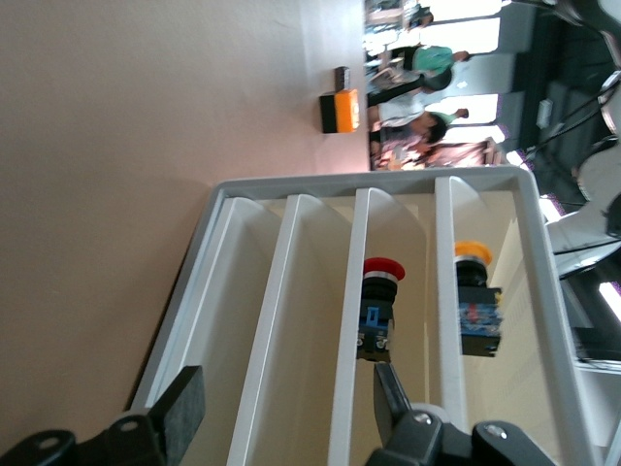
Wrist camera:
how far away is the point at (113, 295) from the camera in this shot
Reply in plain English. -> The range from the camera to the point at (113, 295) is 10 in.
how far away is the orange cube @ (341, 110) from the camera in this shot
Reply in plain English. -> The range from the camera to the orange cube @ (341, 110) is 30 in.
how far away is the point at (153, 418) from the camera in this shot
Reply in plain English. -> The range from the camera to the point at (153, 418) is 5 in.
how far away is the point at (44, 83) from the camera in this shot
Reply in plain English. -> The range from the camera to the point at (44, 83) is 8 in.
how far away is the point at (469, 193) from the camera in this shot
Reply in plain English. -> The range from the camera to the point at (469, 193) is 13 in.
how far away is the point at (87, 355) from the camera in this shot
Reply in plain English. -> The range from the camera to the point at (87, 355) is 9 in.
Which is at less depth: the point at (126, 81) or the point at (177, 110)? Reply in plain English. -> Between the point at (126, 81) and the point at (177, 110), the lens is nearest to the point at (126, 81).
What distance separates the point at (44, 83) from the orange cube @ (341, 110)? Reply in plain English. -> The 3D distance between the point at (44, 83) and the orange cube @ (341, 110) comes to 24 in.
